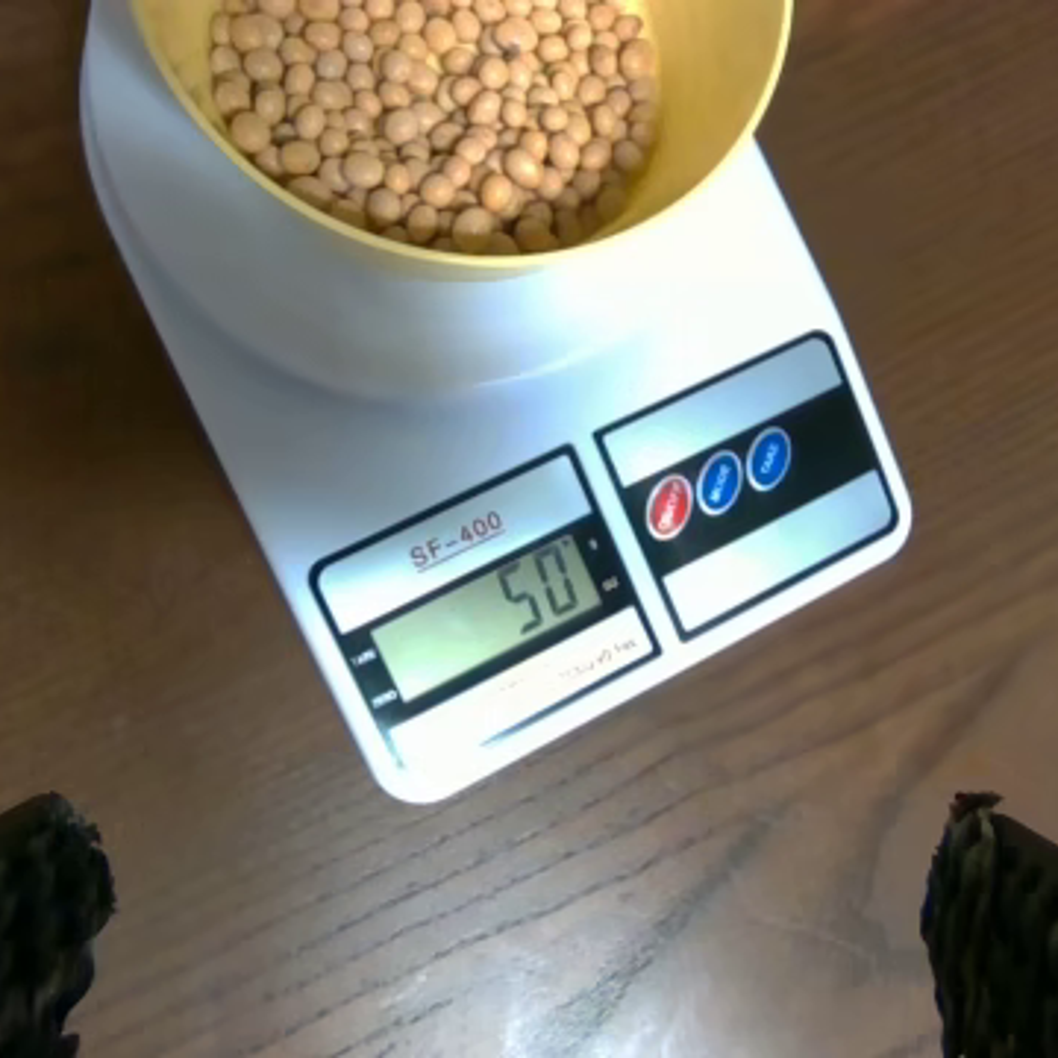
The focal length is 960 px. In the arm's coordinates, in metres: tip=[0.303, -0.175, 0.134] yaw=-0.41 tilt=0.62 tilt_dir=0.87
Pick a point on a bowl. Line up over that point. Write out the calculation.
Bowl: pixel (736, 124)
Spot straight below the gripper: (415, 746)
Gap right in the image ~ 0.053 m
Gap up in the image ~ 0.120 m
Image right, in the arm's axes = (cos(yaw), sin(yaw)) = (cos(-0.41), sin(-0.41)) = (0.917, -0.399)
Image up, in the arm's axes = (-sin(yaw), cos(yaw)) = (0.399, 0.917)
Move = gap right * image right + gap up * image up = 0.053 * (0.917, -0.399) + 0.120 * (0.399, 0.917) = (0.096, 0.089) m
Target = tip + move = (0.303, -0.175) + (0.096, 0.089) = (0.399, -0.086) m
Distance to move = sqrt(0.096**2 + 0.089**2) = 0.131 m
Lined up already (within 0.02 m)? 0.131 >= 0.02, so no
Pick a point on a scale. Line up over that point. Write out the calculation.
Scale: pixel (774, 280)
Spot straight below the gripper: (415, 746)
Gap right in the image ~ 0.087 m
Gap up in the image ~ 0.114 m
Image right, in the arm's axes = (cos(yaw), sin(yaw)) = (cos(-0.41), sin(-0.41)) = (0.917, -0.399)
Image up, in the arm's axes = (-sin(yaw), cos(yaw)) = (0.399, 0.917)
Move = gap right * image right + gap up * image up = 0.087 * (0.917, -0.399) + 0.114 * (0.399, 0.917) = (0.125, 0.070) m
Target = tip + move = (0.303, -0.175) + (0.125, 0.070) = (0.428, -0.105) m
Distance to move = sqrt(0.125**2 + 0.070**2) = 0.143 m
Lined up already (within 0.02 m)? 0.143 >= 0.02, so no
